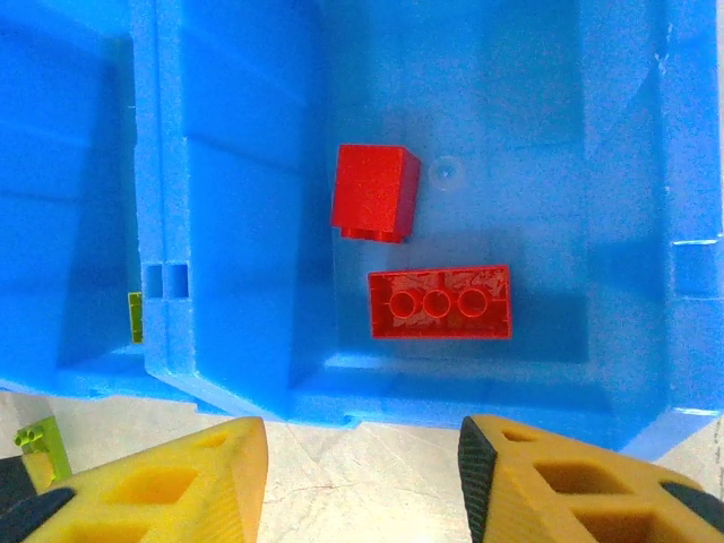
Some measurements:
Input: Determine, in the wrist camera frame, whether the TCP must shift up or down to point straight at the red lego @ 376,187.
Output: up
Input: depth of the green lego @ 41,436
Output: 12.9 in
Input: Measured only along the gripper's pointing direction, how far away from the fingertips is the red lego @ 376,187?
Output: 5.2 in
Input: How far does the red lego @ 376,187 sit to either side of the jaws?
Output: right: 0.3 in
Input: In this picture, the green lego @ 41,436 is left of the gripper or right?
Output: left
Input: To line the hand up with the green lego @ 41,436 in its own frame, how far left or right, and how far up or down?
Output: left: 9.3 in, down: 7.1 in
